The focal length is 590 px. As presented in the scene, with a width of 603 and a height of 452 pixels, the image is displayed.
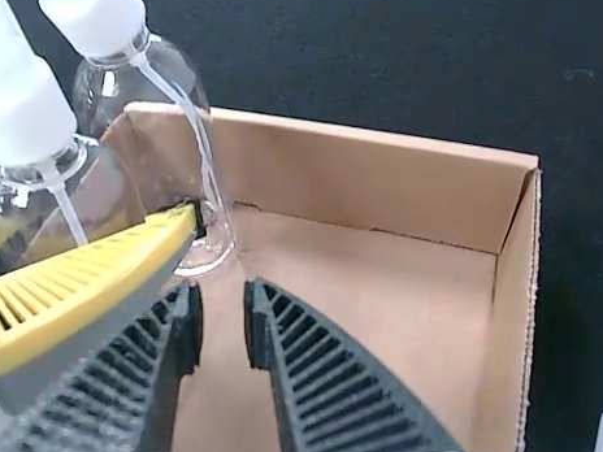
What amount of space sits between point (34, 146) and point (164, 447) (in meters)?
0.081

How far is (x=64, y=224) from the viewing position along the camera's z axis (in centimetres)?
15.5

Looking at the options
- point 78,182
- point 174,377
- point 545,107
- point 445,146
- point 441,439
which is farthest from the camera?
point 545,107

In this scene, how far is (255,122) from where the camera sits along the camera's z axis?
0.215 metres

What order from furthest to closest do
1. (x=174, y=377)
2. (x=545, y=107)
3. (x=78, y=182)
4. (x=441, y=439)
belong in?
(x=545, y=107)
(x=78, y=182)
(x=174, y=377)
(x=441, y=439)

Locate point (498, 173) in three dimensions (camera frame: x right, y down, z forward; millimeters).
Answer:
(64, -17, 199)

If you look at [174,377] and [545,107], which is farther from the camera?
[545,107]

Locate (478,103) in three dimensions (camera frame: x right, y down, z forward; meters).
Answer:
(0.082, -0.057, 0.282)

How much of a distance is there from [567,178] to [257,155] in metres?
0.128

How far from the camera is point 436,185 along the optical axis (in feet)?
0.692

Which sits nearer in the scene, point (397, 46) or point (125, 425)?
point (125, 425)

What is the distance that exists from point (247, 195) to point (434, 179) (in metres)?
0.080

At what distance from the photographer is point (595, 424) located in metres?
0.194

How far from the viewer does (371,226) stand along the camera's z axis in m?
0.240

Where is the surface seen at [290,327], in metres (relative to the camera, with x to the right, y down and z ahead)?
(-0.002, 0.020, 0.114)

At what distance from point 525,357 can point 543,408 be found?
5.0cm

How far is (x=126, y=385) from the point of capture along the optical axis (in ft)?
0.317

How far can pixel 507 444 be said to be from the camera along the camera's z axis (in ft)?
0.511

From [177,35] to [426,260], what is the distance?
0.202 meters

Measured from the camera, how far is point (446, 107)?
0.282 metres

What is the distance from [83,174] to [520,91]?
0.212 m

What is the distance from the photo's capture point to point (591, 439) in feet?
0.626
